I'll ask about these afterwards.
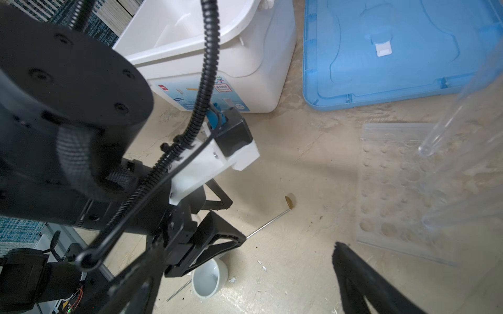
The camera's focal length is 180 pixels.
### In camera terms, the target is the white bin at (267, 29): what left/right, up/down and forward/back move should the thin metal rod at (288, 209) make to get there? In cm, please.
Left by 3.1 centimetres; up by 24.0 centimetres; back by 0.5 centimetres

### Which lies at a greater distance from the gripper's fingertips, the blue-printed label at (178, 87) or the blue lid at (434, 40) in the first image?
The blue lid

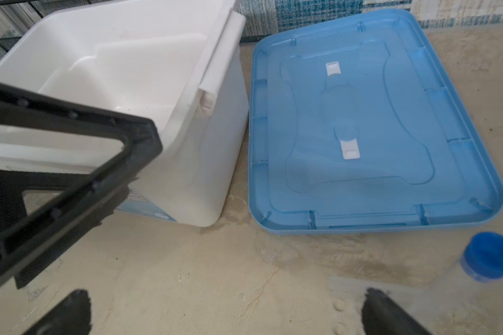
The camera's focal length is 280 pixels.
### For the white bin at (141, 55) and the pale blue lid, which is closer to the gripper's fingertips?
The pale blue lid

